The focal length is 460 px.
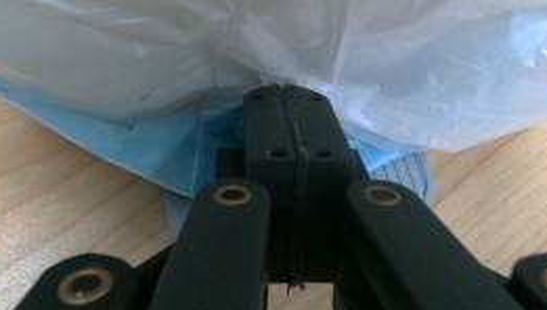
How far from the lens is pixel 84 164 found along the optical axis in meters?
0.117

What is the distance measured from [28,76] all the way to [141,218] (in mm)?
42

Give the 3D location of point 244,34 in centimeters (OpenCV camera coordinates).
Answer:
(-0.7, -2.6, 9.8)

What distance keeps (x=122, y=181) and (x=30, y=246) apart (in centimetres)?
2.6

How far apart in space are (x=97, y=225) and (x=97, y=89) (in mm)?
34

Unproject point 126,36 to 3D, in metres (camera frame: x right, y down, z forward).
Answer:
(-0.030, -0.024, 0.091)

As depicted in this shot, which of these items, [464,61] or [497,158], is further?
[497,158]

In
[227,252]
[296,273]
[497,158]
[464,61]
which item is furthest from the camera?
[497,158]

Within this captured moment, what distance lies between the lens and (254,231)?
0.066 metres

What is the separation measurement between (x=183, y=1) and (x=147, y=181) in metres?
0.045

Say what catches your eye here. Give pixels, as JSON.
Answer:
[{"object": "white bag", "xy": [258, 9]}]

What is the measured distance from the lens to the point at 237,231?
0.066 metres

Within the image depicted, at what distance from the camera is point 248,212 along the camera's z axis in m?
0.070

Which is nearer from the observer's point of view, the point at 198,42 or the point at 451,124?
the point at 198,42

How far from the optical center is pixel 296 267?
0.086 meters

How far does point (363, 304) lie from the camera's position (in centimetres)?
7.6

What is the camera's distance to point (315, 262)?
86mm

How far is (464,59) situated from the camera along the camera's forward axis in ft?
0.361
